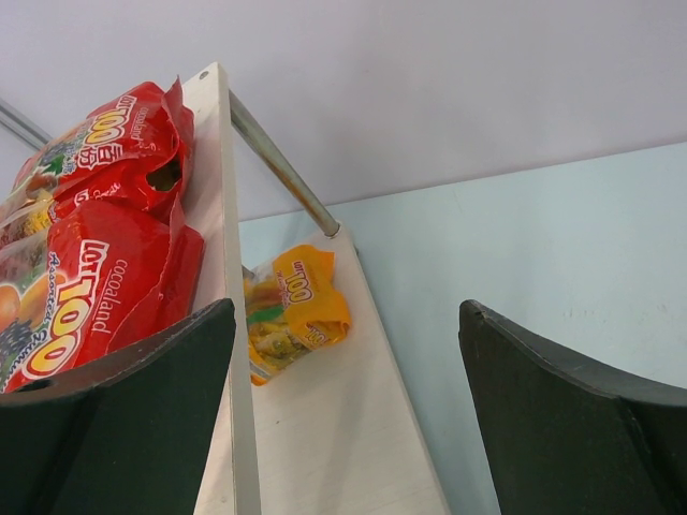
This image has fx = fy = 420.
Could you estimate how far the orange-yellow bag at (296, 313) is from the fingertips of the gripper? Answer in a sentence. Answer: The orange-yellow bag lies roughly 35.3cm from the fingertips.
